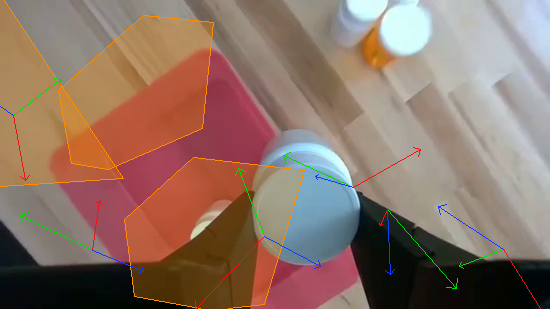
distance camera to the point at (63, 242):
31.6 centimeters
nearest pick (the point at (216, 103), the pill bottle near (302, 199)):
The pill bottle near (302, 199)
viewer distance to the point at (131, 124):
30.7 centimeters
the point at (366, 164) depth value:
31.5 centimeters
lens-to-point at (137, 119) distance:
30.7 centimeters
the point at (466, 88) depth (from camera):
31.1 centimeters
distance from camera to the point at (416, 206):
31.9 centimeters
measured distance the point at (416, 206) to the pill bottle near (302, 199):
28.0 centimeters
